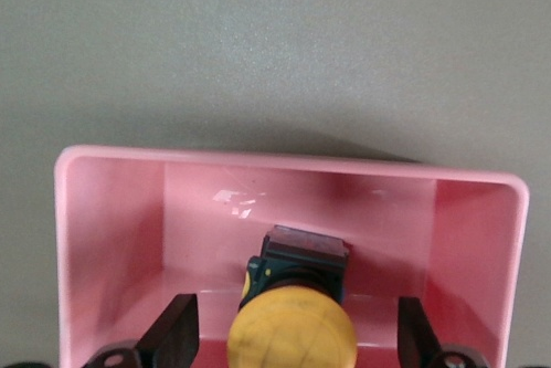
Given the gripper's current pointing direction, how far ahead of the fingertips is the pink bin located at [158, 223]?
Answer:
Roughly 3.2 cm.
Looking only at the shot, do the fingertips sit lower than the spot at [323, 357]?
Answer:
No.
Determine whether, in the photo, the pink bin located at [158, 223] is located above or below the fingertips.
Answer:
Above.
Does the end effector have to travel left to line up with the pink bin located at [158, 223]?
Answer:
Yes.
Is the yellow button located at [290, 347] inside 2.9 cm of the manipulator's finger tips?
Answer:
No.
